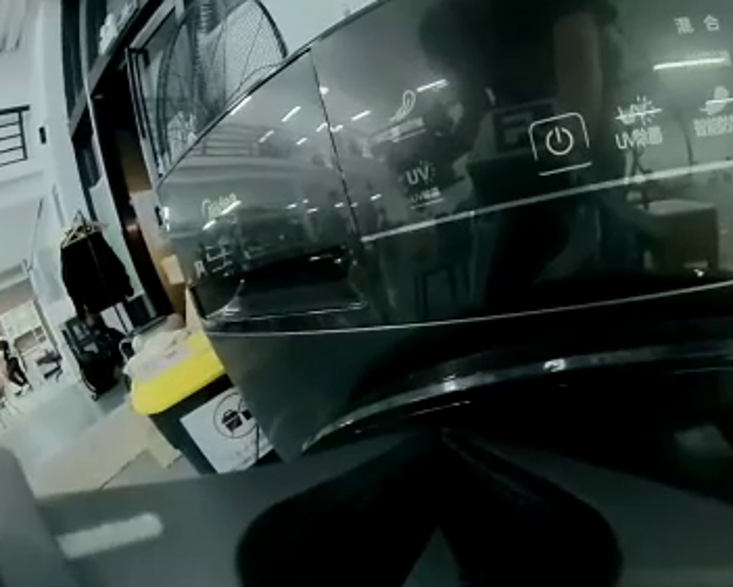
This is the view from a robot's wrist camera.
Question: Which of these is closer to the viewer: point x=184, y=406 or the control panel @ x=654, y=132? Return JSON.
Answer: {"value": "control panel @ x=654, y=132"}

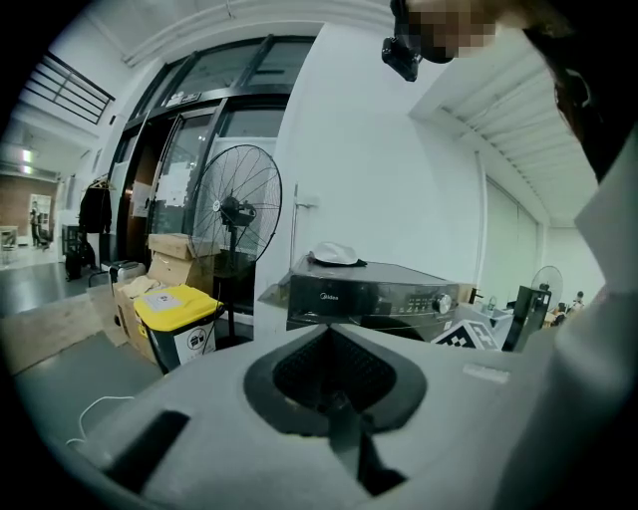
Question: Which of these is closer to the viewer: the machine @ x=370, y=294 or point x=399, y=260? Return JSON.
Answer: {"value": "machine @ x=370, y=294"}

